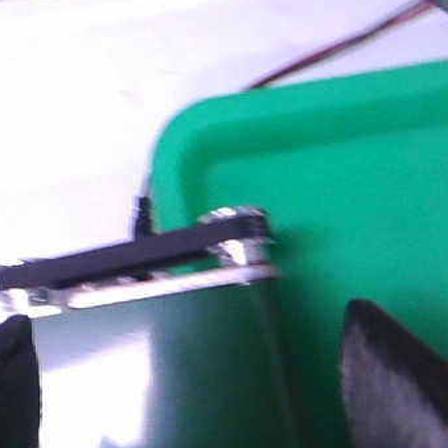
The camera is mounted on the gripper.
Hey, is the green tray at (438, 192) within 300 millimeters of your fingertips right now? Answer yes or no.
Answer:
Yes.
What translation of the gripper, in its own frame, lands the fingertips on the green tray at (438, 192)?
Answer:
Right 115 millimeters, down 42 millimeters, forward 188 millimeters.
